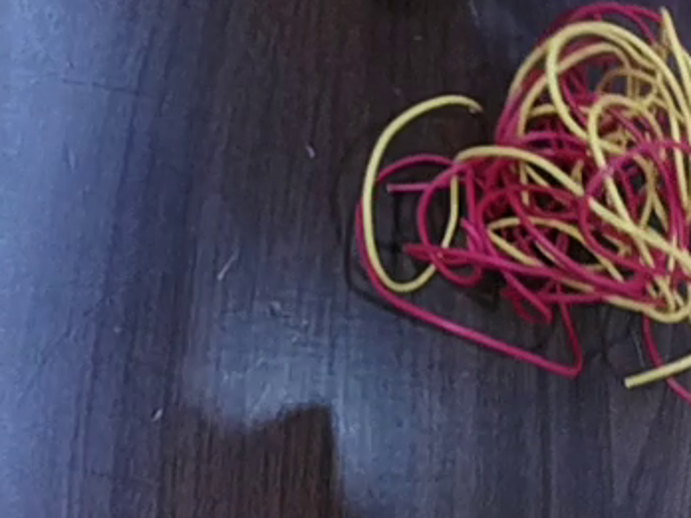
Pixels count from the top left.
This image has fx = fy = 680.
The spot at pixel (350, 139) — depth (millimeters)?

around 183 millimeters

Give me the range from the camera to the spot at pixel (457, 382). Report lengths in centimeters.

around 18.1 centimeters

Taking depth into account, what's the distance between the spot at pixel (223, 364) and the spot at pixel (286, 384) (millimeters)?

around 17 millimeters

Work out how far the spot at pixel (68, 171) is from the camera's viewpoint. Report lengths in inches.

around 6.6 inches

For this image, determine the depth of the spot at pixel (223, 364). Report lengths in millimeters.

around 169 millimeters

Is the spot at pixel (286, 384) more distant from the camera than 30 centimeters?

no

